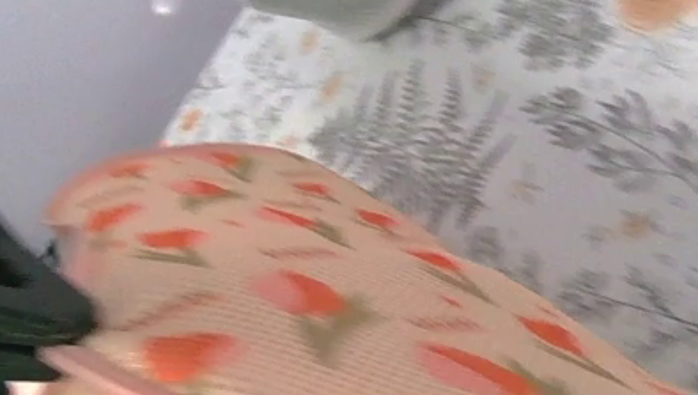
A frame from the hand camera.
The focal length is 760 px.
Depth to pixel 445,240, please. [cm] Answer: 35.6 cm
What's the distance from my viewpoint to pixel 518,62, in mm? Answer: 375 mm
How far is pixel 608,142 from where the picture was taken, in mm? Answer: 315 mm
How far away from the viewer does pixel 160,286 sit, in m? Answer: 0.167 m
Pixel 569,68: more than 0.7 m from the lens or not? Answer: No
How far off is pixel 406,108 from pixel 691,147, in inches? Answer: 6.7 in
